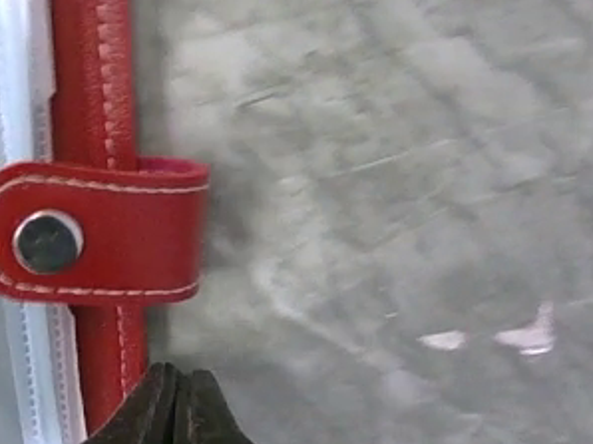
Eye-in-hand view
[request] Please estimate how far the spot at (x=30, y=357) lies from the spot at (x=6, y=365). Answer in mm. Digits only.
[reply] 5
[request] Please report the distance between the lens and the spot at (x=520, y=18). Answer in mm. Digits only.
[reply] 134
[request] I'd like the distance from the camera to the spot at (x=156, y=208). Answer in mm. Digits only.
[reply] 117
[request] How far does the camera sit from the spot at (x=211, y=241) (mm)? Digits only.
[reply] 141
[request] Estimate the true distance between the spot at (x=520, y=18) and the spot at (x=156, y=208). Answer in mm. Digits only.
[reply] 67
